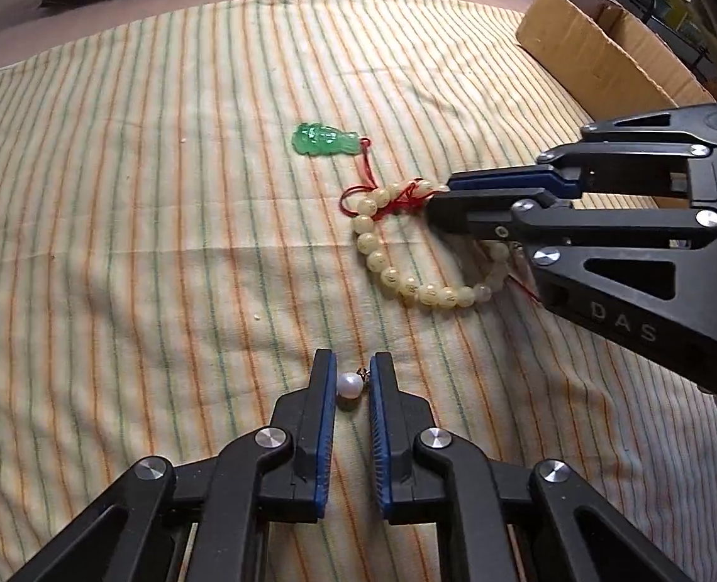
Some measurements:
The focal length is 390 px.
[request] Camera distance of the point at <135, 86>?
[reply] Around 0.154 metres.
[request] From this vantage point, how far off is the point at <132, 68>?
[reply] Around 0.158 metres.
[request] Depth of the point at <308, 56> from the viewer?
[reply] Around 0.185 metres.
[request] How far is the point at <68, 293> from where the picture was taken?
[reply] Around 0.112 metres.
